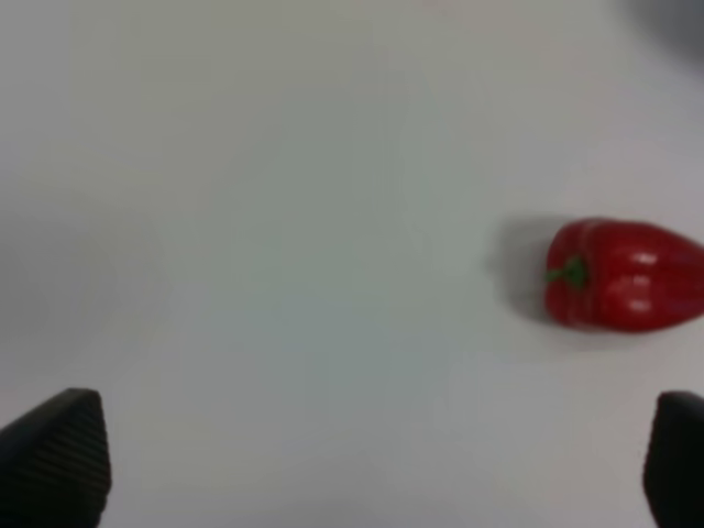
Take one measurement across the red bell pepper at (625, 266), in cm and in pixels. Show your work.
Actual size: about 6.4 cm
Edge pixels: (621, 331), (629, 222)
Size in the image = sqrt((629 - 621)^2 + (331 - 222)^2) = 109 px
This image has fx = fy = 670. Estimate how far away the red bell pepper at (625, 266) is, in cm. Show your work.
Distance from the camera = focal length * actual size / size in the image = 670 * 6.4 / 109 = 39.3 cm
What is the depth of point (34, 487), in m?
0.096
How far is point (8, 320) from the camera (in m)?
0.461
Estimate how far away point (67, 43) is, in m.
0.484
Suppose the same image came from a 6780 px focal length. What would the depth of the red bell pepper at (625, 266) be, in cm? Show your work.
Distance from the camera = focal length * actual size / size in the image = 6780 * 6.4 / 109 = 398.1 cm
